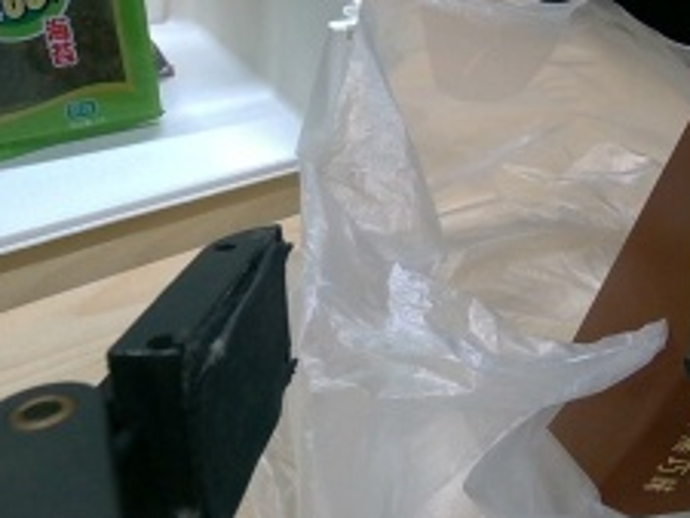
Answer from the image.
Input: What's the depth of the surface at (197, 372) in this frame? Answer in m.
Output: 0.074
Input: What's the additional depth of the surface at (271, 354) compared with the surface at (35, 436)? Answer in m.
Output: 0.030
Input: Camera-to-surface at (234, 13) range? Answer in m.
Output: 0.404
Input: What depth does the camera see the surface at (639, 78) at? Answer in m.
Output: 0.276
